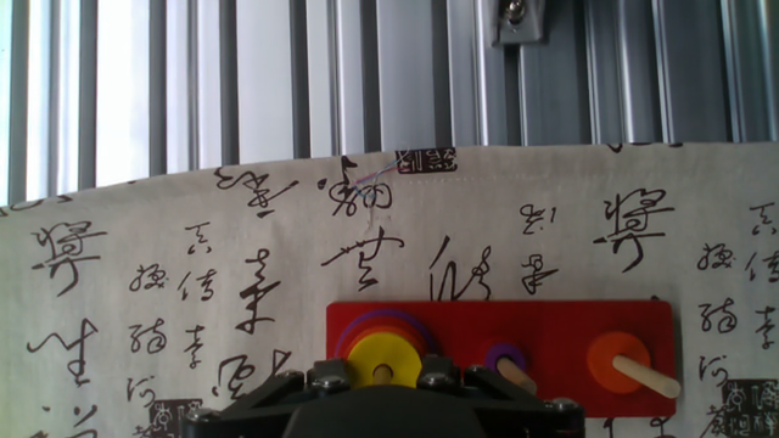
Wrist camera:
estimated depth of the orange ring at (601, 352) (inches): 11.1
